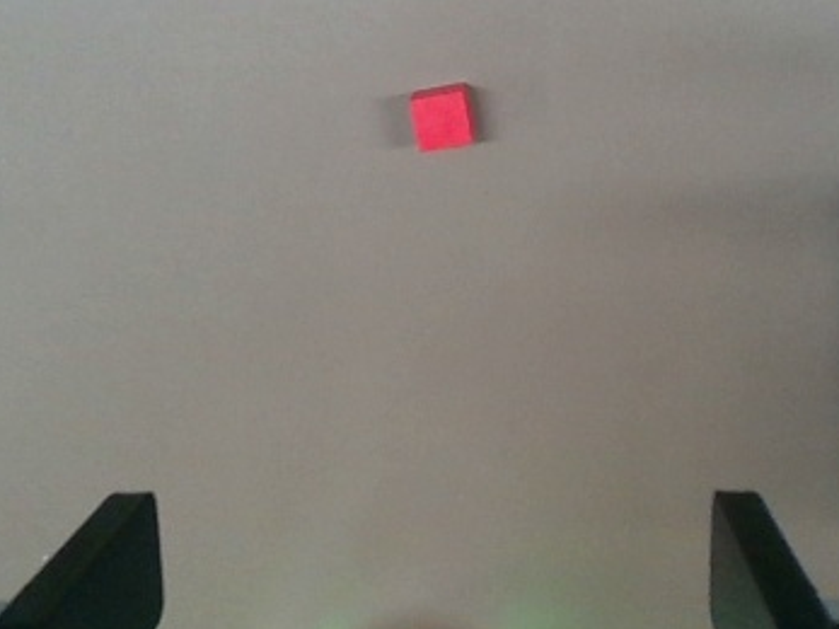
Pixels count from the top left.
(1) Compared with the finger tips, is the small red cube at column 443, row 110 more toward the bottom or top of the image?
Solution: The small red cube at column 443, row 110 is nearer the top of the image than the finger tips.
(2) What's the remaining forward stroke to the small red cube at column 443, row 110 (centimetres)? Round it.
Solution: 44 centimetres or so.
